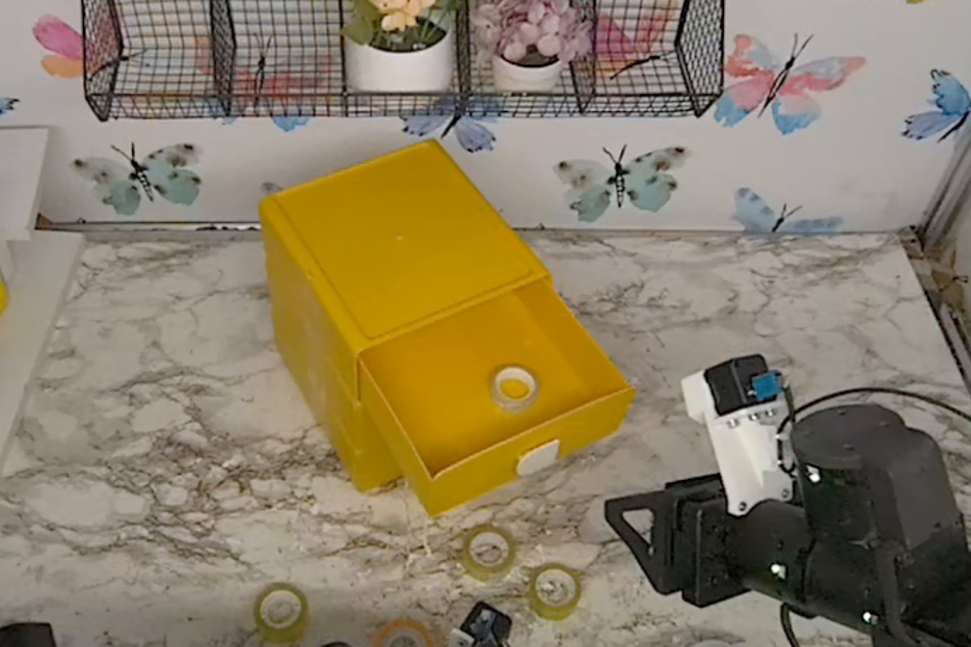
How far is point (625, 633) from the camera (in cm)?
92.7
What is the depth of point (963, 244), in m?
1.237
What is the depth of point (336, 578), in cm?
96.4
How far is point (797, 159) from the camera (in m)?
1.183
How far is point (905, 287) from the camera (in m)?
1.188
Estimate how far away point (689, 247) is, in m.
1.229
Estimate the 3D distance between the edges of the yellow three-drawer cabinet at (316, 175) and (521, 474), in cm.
34.5
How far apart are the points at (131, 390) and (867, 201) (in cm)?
86.9
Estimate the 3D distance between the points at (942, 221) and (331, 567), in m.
0.826
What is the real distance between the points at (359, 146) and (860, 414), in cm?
54.8
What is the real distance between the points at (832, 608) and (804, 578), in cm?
2.2
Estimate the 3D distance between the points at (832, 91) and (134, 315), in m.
0.793
